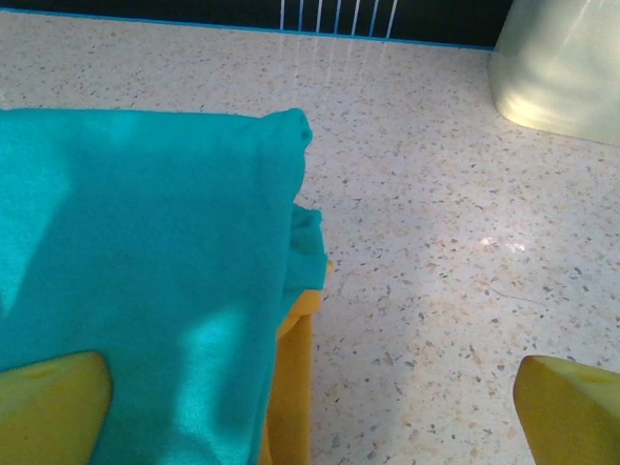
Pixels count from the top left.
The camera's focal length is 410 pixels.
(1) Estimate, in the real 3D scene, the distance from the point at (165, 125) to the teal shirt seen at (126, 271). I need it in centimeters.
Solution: 4.5 cm
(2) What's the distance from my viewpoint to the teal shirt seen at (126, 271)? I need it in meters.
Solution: 0.094 m
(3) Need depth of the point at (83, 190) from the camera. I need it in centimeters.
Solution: 10.2 cm
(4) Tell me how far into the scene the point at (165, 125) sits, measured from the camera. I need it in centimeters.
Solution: 11.5 cm
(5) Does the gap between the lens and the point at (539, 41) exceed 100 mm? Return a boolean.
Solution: true
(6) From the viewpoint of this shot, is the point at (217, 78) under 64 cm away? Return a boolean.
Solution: true
